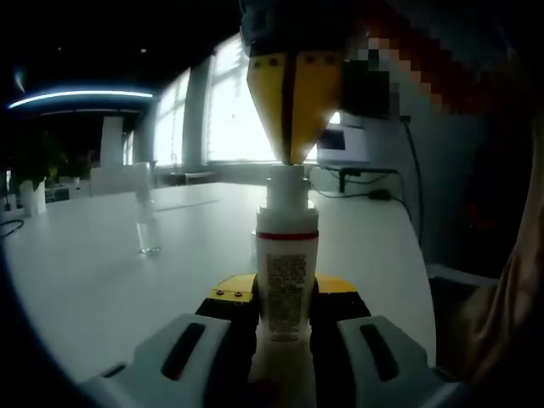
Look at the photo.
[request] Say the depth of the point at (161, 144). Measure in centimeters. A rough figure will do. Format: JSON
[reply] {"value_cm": 284}
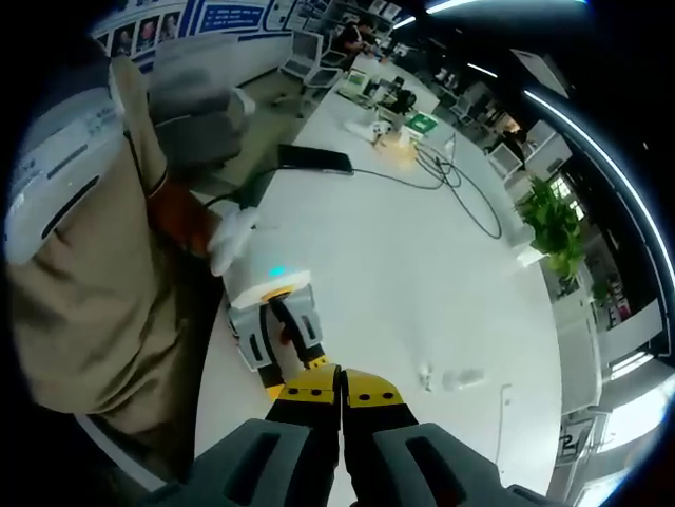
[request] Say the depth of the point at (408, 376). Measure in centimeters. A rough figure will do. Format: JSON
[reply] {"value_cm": 29}
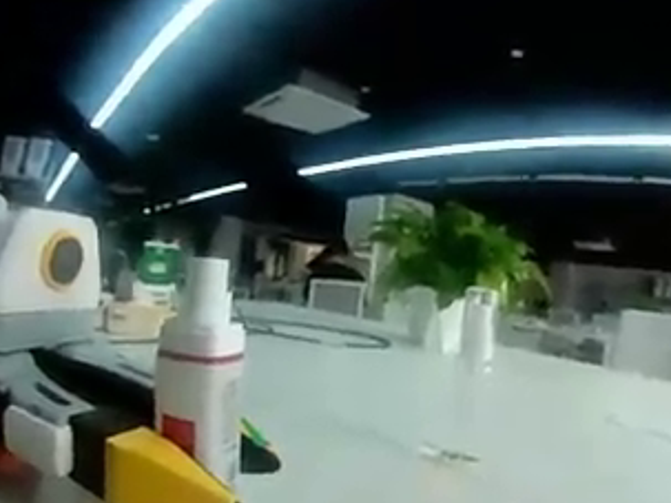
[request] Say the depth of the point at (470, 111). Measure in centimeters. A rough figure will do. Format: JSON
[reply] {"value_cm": 391}
